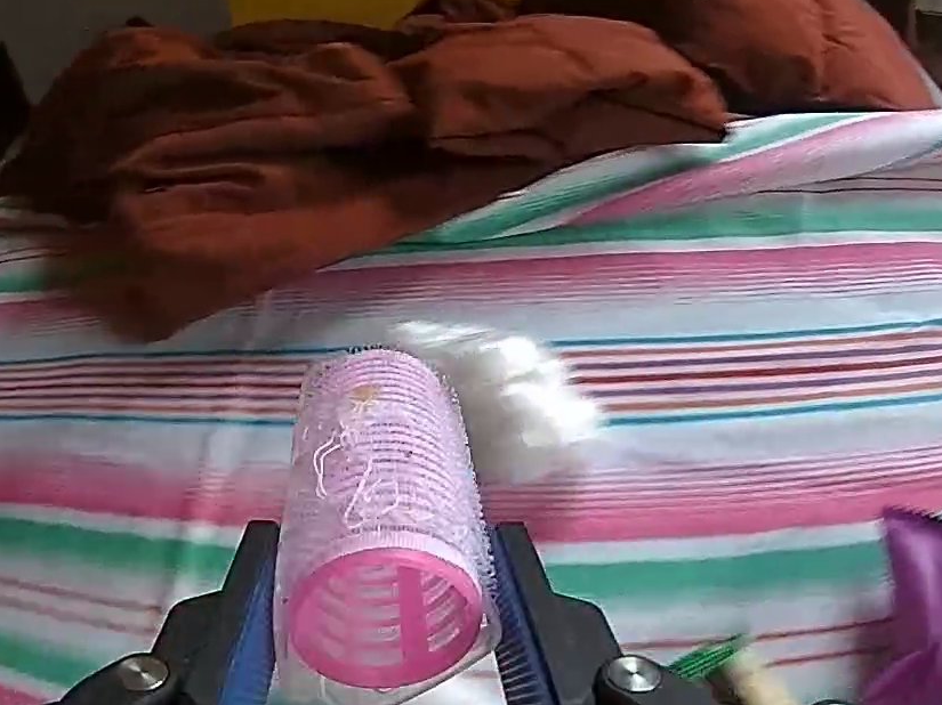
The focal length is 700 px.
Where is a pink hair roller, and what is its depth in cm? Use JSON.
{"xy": [384, 536], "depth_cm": 10.3}
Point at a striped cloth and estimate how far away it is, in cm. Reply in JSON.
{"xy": [935, 253], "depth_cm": 21.0}
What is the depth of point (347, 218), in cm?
26.3
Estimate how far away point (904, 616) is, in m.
0.131
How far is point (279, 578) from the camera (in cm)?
10.7
